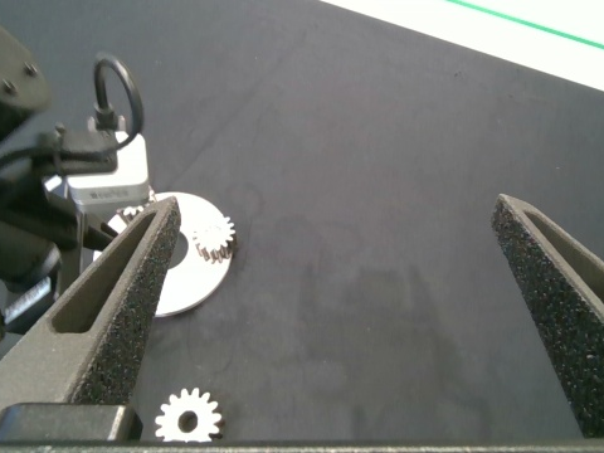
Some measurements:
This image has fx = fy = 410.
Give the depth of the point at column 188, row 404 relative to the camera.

roughly 34.7 cm

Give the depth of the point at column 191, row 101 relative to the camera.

roughly 54.7 cm

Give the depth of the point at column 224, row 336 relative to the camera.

roughly 38.5 cm

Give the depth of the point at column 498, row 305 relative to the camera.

roughly 41.1 cm

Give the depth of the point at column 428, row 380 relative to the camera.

roughly 37.0 cm

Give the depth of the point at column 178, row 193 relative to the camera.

roughly 46.5 cm

